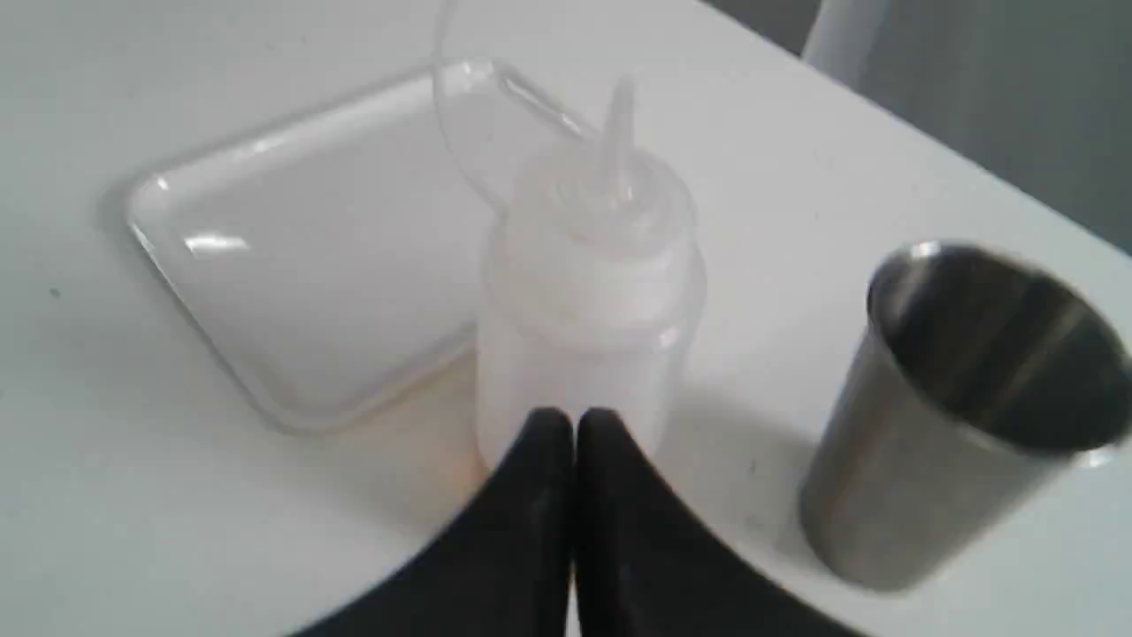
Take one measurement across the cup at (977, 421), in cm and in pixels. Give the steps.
Physical size ≈ 13.0 cm
Edges: (926, 577), (1029, 267)
Size in pixels = √((1029 - 926)² + (577 - 267)²) = 327 px
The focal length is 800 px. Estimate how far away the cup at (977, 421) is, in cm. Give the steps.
Distance = focal length · physical size / size in pixels = 800 · 13.0 / 327 = 31.8 cm
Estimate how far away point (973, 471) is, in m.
0.26
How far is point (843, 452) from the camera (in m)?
0.31
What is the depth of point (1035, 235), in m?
0.52
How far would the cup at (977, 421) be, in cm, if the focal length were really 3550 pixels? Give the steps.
Distance = focal length · physical size / size in pixels = 3550 · 13.0 / 327 = 141.1 cm
